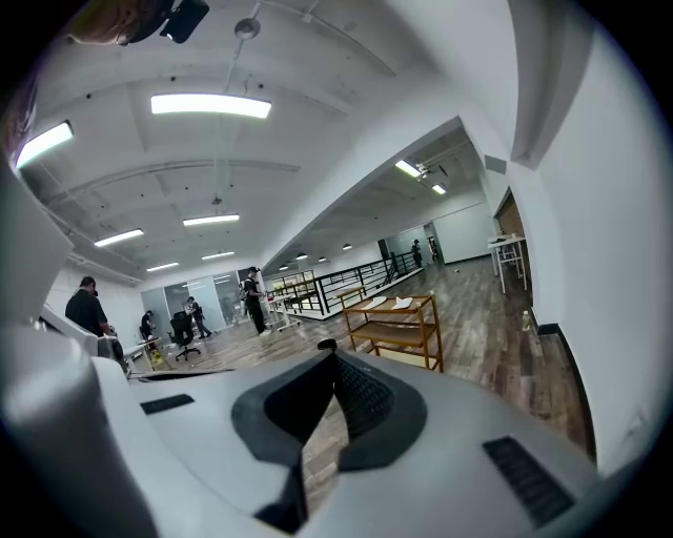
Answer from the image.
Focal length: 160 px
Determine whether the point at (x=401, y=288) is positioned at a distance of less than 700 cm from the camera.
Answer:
yes
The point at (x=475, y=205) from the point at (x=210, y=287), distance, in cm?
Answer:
995.4
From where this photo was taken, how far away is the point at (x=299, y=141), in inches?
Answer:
90.0
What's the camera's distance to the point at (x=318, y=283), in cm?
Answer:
375.7
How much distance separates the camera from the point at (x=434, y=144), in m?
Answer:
2.623
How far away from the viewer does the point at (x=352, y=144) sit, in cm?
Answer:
192.1
